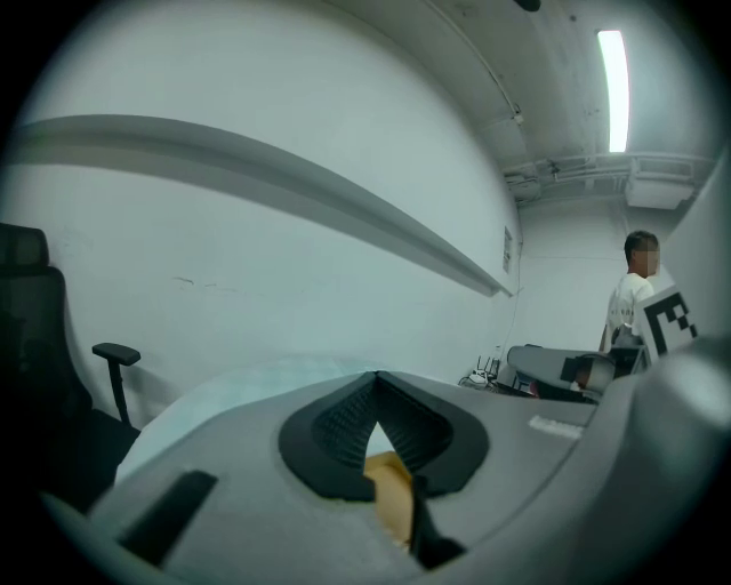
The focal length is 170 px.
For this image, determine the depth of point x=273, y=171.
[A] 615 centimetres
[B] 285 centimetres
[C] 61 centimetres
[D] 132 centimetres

C

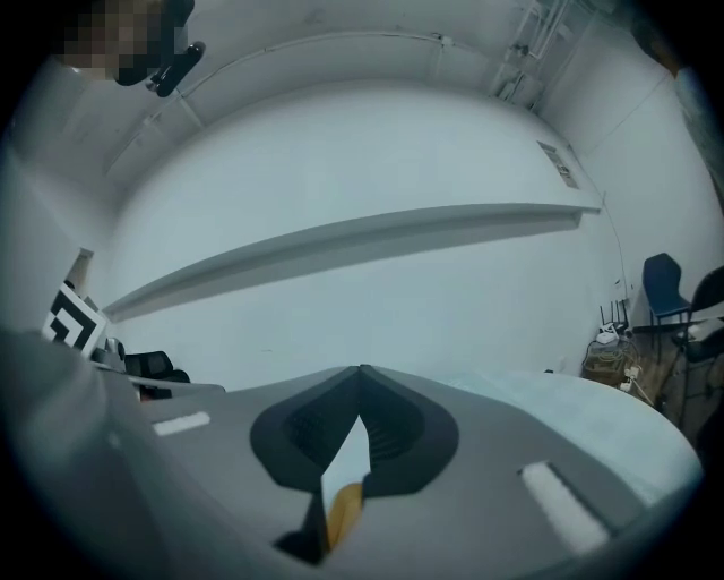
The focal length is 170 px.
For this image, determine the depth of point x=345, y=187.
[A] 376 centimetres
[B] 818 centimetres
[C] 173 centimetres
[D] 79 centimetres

D

